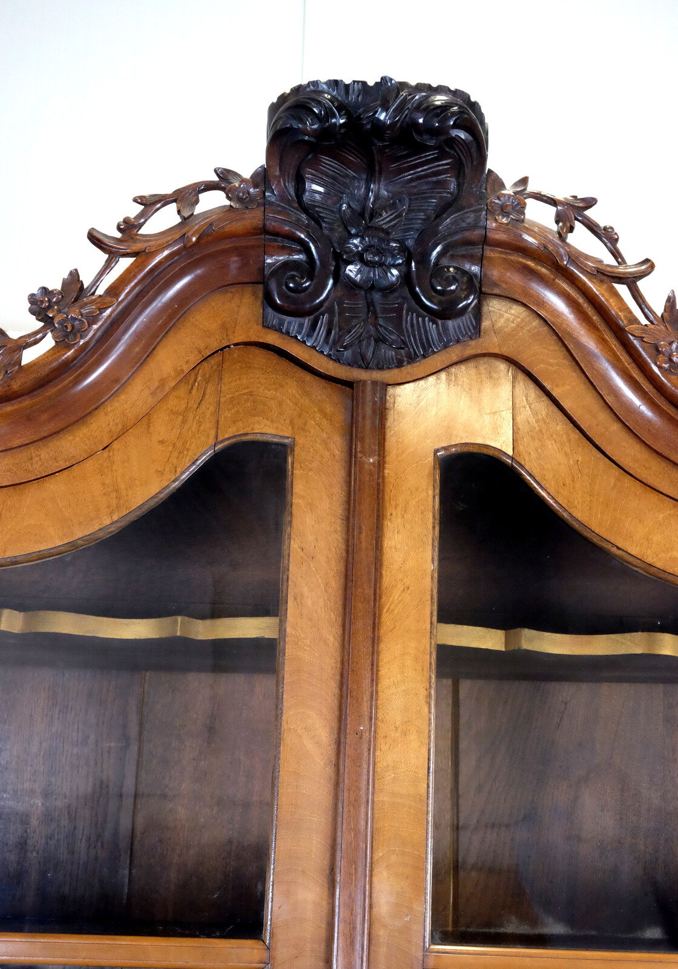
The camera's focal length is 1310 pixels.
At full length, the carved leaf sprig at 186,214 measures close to 0.2 metres.
